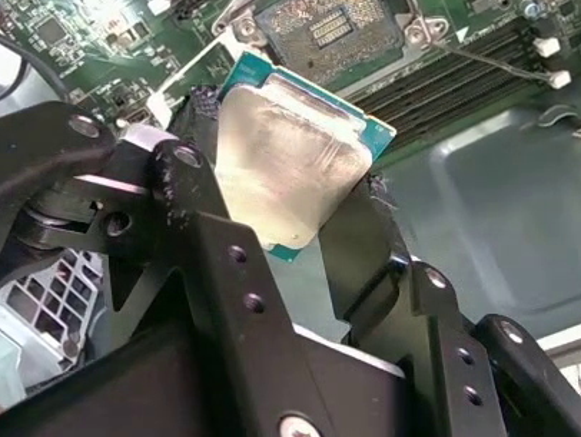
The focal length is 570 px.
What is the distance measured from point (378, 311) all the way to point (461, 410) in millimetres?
40

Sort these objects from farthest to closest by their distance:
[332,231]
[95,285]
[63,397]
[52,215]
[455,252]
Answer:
[95,285] → [455,252] → [332,231] → [52,215] → [63,397]

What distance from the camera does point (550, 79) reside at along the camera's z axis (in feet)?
0.952

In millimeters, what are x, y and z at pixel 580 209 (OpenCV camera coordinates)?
(124, -4, 253)

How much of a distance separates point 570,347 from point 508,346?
11.5 cm

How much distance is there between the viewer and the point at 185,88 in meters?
0.298

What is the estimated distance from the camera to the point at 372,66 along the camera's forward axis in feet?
0.966

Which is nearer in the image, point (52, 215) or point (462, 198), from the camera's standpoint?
point (52, 215)

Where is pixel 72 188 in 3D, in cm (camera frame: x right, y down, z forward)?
(-3.8, -0.5, 9.7)

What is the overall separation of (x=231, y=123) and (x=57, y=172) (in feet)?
0.186

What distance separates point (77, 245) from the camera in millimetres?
100

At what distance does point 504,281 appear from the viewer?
0.245m

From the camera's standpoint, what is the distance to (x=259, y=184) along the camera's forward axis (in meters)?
0.150

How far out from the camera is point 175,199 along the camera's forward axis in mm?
96

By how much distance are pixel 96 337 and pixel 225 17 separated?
8.70 inches

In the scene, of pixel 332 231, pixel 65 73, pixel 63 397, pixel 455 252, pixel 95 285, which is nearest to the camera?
pixel 63 397

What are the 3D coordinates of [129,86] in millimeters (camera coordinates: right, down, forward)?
(-86, -70, 296)

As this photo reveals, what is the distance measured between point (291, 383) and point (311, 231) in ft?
0.304

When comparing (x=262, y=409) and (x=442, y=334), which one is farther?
(x=442, y=334)

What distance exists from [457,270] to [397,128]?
0.093m

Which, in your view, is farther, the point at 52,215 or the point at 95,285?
the point at 95,285

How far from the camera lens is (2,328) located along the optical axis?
0.953 feet

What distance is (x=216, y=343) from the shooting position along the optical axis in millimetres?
71
